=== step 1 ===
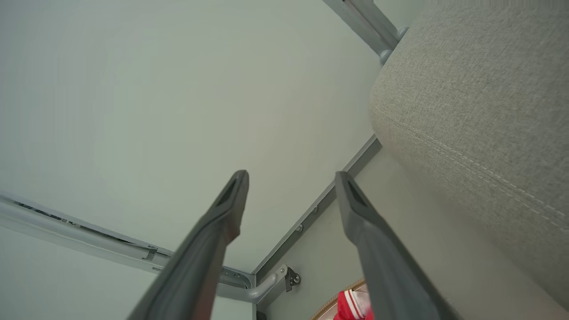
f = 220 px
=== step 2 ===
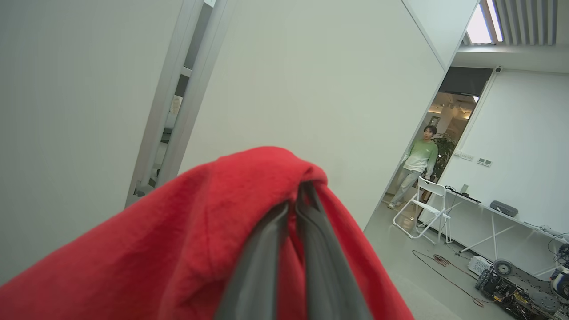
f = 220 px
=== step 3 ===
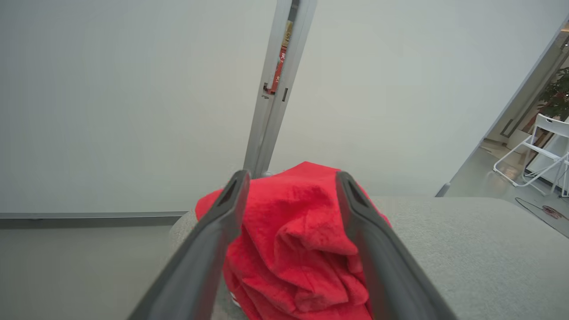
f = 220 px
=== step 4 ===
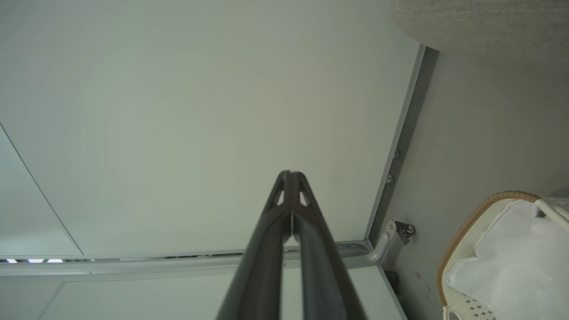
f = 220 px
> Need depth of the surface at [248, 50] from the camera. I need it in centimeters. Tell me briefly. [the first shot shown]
It's roughly 56.1 cm from the lens.
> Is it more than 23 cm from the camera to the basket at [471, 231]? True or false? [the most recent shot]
True
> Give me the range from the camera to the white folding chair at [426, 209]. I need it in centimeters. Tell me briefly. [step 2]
The white folding chair at [426, 209] sits about 287.6 cm away.
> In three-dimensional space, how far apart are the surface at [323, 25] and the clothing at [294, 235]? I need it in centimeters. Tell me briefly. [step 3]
Somewhere around 51.5 cm.
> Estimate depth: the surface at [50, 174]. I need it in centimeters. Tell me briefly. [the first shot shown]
The surface at [50, 174] sits about 61.9 cm away.
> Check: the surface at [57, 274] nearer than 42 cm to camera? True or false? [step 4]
False
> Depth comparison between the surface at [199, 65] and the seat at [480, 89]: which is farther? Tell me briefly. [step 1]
Probably the surface at [199, 65].
